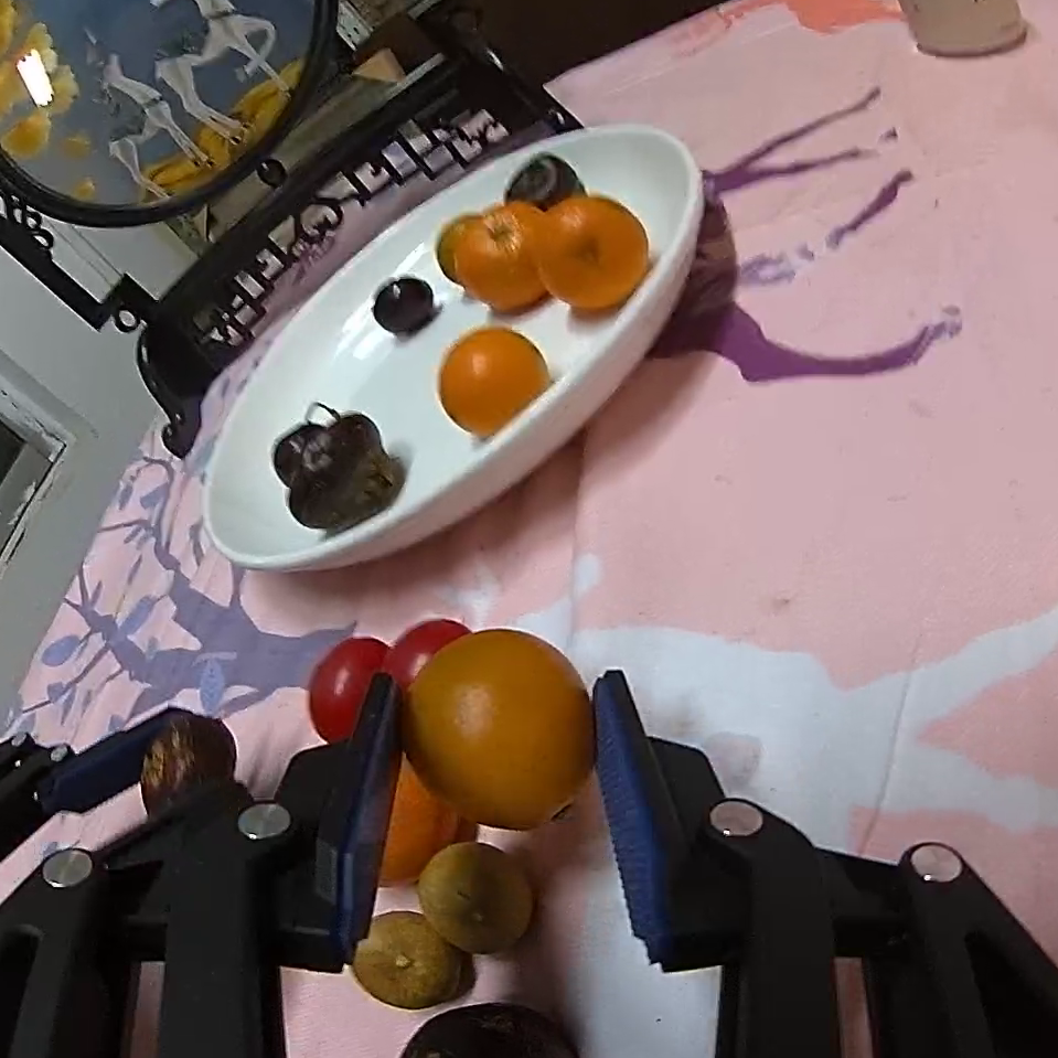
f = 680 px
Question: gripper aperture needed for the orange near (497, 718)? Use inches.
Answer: 1.4 inches

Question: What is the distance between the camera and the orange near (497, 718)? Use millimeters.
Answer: 110 millimeters

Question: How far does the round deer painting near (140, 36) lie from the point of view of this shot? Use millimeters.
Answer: 337 millimeters

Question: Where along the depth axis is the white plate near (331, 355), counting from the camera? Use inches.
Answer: 14.1 inches

